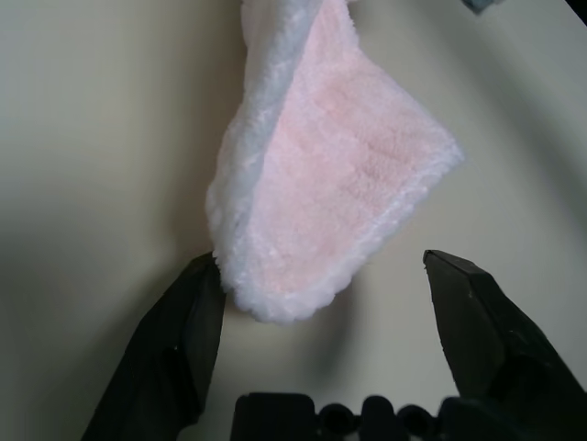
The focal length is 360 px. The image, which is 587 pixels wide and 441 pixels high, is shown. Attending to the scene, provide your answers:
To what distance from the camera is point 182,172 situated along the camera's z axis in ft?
0.450

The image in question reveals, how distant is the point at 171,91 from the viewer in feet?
0.488

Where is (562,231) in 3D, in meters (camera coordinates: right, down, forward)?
(0.199, 0.003, 0.265)

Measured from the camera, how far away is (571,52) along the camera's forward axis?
1.491 ft

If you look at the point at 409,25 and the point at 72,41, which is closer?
the point at 72,41

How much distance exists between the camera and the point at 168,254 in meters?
0.123

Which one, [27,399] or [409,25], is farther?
[409,25]

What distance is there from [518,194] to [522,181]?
18 millimetres

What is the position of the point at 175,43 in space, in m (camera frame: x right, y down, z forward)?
(-0.053, -0.082, 0.160)

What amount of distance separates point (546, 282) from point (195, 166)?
225 mm

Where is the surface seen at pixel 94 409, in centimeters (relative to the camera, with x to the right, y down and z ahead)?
(-5.5, 5.0, 9.8)

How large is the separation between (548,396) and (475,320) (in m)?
0.023

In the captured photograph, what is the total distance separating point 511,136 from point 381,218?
227mm

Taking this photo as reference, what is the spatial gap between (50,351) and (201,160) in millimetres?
81

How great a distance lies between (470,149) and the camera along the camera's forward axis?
24.6 cm

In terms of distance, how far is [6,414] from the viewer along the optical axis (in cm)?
9.0

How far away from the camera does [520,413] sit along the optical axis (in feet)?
0.243

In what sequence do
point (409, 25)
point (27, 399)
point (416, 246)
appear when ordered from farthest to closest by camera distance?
point (409, 25) → point (416, 246) → point (27, 399)

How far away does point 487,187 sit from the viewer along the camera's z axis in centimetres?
23.8

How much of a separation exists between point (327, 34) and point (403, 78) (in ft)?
0.344

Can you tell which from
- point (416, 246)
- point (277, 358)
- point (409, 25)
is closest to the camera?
point (277, 358)

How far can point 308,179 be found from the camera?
133 millimetres

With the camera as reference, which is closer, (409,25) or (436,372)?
(436,372)
